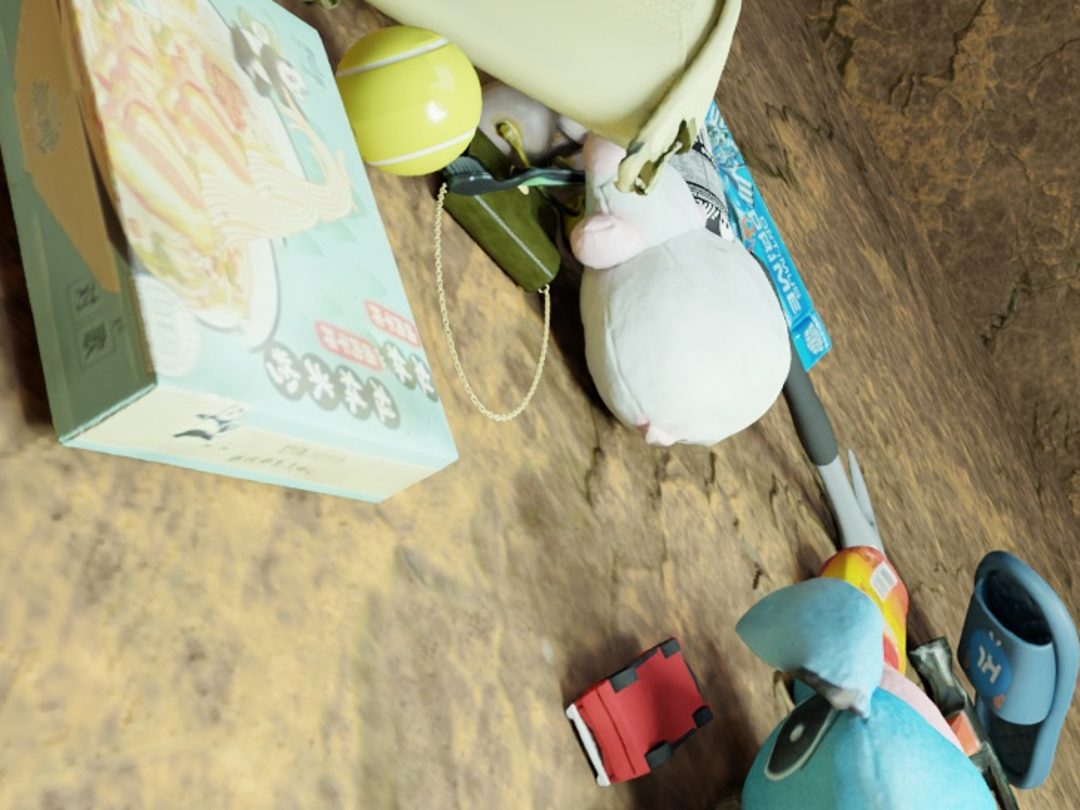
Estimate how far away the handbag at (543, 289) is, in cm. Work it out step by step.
Opposite edges: (449, 181), (475, 410)
Real size across the view ≈ 10.9 cm
Size in pixels = √((475 − 449)² + (410 − 181)²) = 230 px
Focal length ≈ 1360 px
Depth = focal length × real size / size in pixels = 1360 × 10.9 / 230 = 64.5 cm
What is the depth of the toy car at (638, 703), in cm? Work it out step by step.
Opposite edges: (580, 744), (697, 686)
Real size across the view ≈ 5.4 cm
Size in pixels = √((697 − 580)² + (744 − 686)²) = 131 px
Depth = focal length × real size / size in pixels = 1360 × 5.4 / 131 = 56.1 cm
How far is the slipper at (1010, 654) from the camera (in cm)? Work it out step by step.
Opposite edges: (993, 551), (1034, 788)
Real size across the view ≈ 17.5 cm
Size in pixels = √((1034 − 993)² + (788 − 551)²) = 241 px
Depth = focal length × real size / size in pixels = 1360 × 17.5 / 241 = 98.8 cm
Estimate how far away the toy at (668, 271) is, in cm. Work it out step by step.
Opposite edges: (614, 144), (656, 446)
Real size across the view ≈ 16.3 cm
Size in pixels = √((656 − 614)² + (446 − 144)²) = 305 px
Depth = focal length × real size / size in pixels = 1360 × 16.3 / 305 = 72.7 cm
